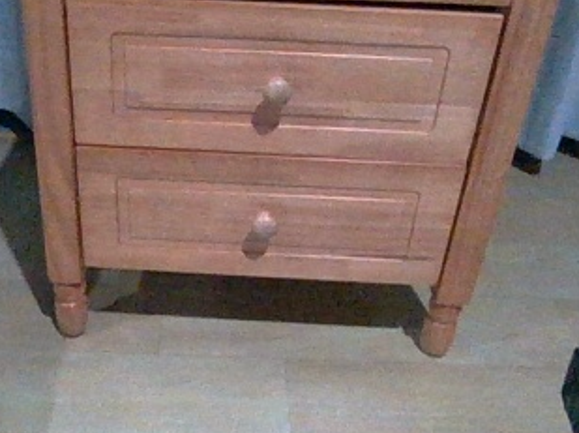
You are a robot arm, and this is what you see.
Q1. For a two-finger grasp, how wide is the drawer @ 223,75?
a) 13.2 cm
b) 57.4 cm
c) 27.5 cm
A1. a

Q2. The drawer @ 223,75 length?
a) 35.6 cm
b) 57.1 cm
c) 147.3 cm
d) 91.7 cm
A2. a

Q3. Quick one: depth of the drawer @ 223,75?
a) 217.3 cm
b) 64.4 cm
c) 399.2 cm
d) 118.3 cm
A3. b

